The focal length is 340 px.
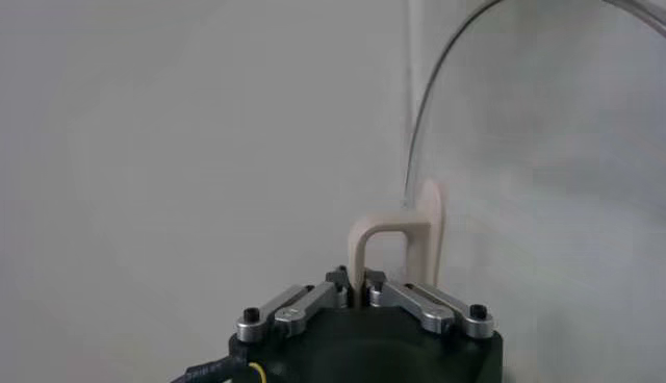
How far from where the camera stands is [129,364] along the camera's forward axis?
24.30 inches

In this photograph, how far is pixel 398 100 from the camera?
0.57m

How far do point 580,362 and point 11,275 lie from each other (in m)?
0.79

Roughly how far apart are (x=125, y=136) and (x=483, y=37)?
0.52 m

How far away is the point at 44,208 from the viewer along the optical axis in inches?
21.67

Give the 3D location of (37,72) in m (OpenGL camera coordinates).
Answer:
(-0.447, 0.183, -0.507)

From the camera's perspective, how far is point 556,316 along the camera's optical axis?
0.913 ft

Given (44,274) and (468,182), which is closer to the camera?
(468,182)

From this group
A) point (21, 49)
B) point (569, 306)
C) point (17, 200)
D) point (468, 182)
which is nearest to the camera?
point (569, 306)

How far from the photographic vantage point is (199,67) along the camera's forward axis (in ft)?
1.73

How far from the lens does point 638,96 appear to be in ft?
0.65

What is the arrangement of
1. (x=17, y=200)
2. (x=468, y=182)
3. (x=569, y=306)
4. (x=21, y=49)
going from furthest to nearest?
(x=17, y=200) > (x=21, y=49) > (x=468, y=182) > (x=569, y=306)

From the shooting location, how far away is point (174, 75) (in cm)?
52.4

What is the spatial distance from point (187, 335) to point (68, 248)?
0.817 ft

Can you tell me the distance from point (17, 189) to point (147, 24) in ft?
1.11

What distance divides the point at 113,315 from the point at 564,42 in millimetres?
733

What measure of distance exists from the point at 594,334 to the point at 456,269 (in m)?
0.21

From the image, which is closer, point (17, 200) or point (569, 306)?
point (569, 306)

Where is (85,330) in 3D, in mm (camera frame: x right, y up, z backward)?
(-442, -239, -597)

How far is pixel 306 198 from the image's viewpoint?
58.7cm

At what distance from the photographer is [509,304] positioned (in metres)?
0.34

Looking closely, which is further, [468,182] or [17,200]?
[17,200]

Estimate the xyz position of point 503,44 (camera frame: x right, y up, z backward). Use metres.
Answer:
(0.154, 0.138, -0.312)
